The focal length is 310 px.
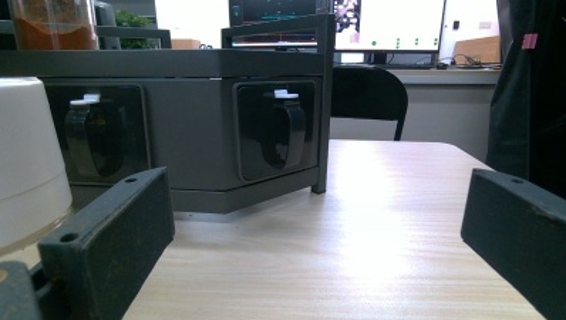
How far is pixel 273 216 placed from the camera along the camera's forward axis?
0.247 meters

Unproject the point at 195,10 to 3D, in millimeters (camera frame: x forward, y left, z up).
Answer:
(3601, 1017, 1739)

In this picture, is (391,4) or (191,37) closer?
(391,4)

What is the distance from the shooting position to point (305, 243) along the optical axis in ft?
0.687

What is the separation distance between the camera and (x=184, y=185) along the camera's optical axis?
0.221m

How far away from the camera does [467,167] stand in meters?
0.379

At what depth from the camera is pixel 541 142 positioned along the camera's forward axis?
1.182 meters

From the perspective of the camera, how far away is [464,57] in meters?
1.799

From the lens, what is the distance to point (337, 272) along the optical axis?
18.1 centimetres

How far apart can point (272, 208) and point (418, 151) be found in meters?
0.287

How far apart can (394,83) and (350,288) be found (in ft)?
2.955

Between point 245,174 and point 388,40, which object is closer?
point 245,174

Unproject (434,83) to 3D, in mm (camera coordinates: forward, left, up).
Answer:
(1523, -754, 382)

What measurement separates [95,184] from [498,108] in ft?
4.750

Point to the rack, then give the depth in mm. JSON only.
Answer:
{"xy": [187, 117], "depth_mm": 207}

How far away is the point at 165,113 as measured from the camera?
0.210 meters

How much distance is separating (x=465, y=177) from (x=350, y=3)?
5.448ft

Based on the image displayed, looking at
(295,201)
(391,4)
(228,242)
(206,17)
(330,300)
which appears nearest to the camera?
(330,300)
